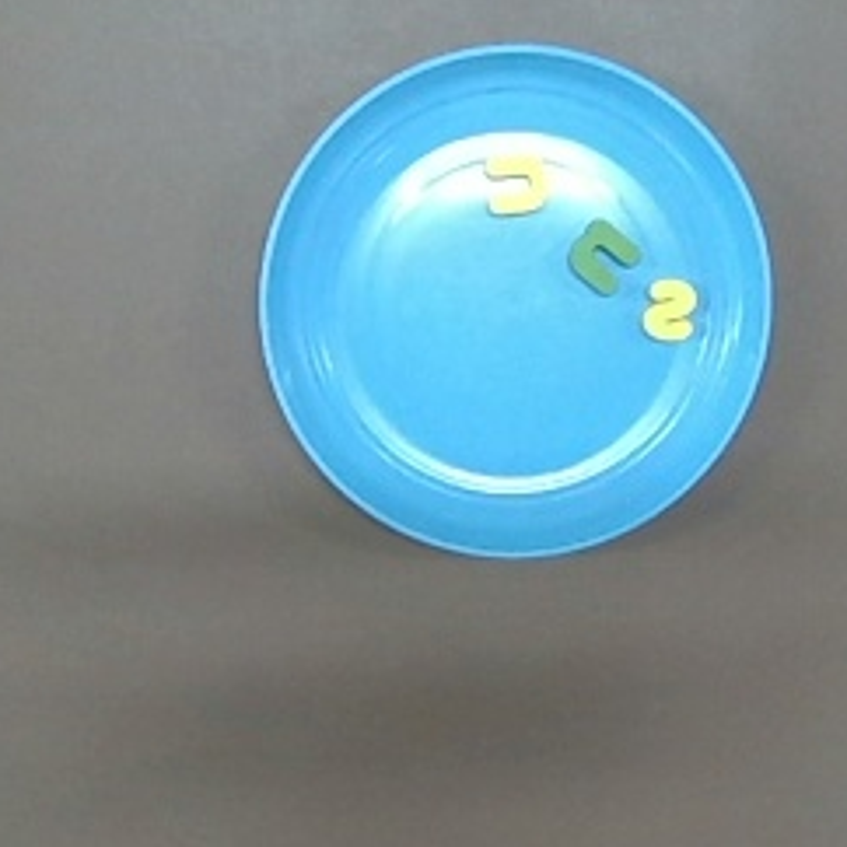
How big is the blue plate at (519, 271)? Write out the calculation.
Actual size ≈ 19.8 cm
Edge pixels: (260, 301), (771, 301)
Size in pixels = 771 - 260 = 511 px
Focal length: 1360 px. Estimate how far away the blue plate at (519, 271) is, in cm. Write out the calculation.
Distance from the camera = focal length × actual size / size in pixels = 1360 × 19.8 / 511 = 52.7 cm
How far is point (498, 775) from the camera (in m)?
0.58
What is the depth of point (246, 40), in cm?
52.7
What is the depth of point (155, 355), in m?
0.55
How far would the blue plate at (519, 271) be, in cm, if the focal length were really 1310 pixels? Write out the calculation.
Distance from the camera = focal length × actual size / size in pixels = 1310 × 19.8 / 511 = 50.8 cm
